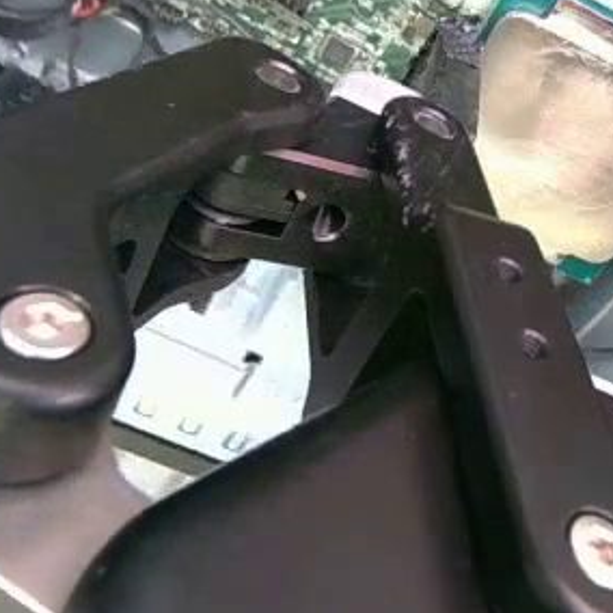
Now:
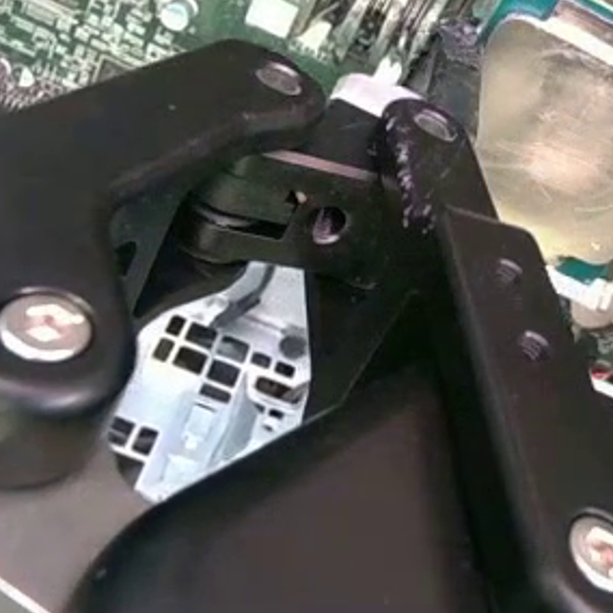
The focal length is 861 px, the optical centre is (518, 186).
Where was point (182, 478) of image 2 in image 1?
[245, 306]
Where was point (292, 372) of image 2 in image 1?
hidden
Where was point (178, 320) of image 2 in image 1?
hidden
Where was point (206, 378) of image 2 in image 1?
hidden
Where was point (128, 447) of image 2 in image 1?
hidden
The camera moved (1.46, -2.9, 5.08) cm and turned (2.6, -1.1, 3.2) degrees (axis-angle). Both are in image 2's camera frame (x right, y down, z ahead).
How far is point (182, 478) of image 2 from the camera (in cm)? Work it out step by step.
Same point in image 1: (245, 306)
Lens distortion: small
With the camera's turn undone = (245, 306) rotated by (-2.6, 1.1, -3.2) degrees = (269, 360)
Shift in y = 360 − 478 = -118 px
Pixels from centre = 360 − 186 = 174 px
Depth = (focal length × move down − pixels from centre × move ahead) ÷ shift = (861 × (-2.9) − 174 × 5.08) ÷ (-118) = (-2496.9 − 883.92) ÷ (-118) = -3380.82 ÷ (-118) = 28.7 cm
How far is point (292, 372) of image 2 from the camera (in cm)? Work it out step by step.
Same point in image 1: hidden, so can't triangulate
Estimated depth ≈ 34.0 cm
